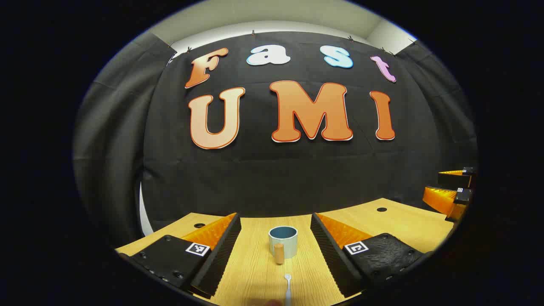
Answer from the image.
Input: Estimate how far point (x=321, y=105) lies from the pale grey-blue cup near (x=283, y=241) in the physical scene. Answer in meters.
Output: 0.562 meters
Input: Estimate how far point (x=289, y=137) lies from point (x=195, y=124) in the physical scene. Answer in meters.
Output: 0.414 meters
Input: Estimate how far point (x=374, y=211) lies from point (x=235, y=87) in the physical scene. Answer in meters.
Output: 0.904 meters
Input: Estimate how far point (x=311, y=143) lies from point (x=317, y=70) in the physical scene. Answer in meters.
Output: 0.422 meters
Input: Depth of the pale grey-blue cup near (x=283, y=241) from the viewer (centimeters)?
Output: 27.3 centimeters
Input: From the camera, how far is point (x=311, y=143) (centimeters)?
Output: 52.8 centimeters
